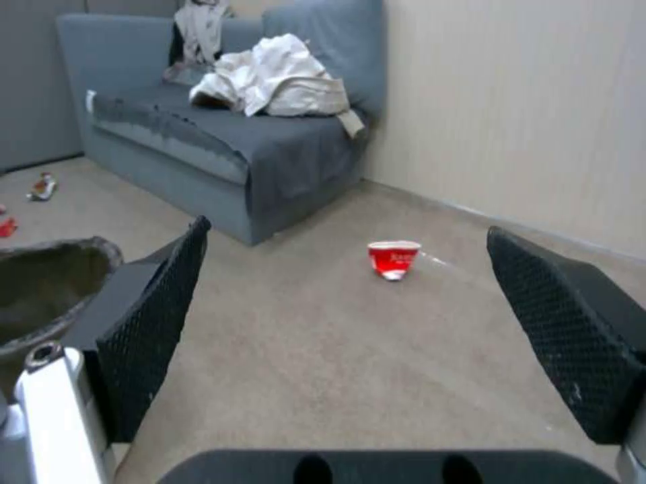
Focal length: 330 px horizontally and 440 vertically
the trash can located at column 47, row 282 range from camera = 0.58 metres
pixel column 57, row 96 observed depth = 1.74 metres
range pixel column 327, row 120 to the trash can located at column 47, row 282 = 0.96 metres
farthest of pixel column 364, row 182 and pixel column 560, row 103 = Pixel column 364, row 182
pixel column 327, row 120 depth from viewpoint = 1.29 metres
